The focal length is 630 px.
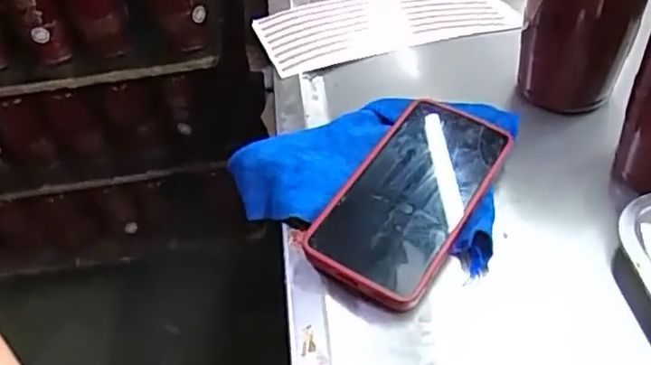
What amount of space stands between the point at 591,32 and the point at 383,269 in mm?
272

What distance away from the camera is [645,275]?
0.37 metres

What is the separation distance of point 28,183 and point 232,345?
0.47m

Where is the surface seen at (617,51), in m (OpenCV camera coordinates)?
(0.232, -0.104, 0.499)

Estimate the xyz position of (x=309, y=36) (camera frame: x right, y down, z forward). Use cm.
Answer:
(-1.5, -14.2, 61.0)

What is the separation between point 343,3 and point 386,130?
10.21 inches

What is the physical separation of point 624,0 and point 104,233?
3.299 ft

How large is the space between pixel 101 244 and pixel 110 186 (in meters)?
0.16

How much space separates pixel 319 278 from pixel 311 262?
1.1 centimetres

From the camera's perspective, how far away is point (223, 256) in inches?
48.16

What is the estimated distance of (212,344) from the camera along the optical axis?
46.23 inches

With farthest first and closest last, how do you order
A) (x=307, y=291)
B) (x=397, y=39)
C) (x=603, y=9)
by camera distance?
(x=397, y=39) → (x=603, y=9) → (x=307, y=291)

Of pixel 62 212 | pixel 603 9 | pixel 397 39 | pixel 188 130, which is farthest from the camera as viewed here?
pixel 62 212

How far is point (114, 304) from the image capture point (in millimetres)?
1224

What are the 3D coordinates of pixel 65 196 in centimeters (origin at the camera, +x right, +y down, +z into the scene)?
(-47.1, 2.5, 113.9)

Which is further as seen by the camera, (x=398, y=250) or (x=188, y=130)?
(x=188, y=130)

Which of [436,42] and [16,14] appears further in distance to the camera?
[16,14]

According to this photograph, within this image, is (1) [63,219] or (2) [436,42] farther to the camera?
(1) [63,219]

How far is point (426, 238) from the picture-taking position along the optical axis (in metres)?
0.40

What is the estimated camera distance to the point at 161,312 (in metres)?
1.21

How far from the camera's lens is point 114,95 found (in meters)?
1.01

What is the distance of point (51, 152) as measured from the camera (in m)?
1.07

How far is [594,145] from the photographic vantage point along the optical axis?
48.0 centimetres
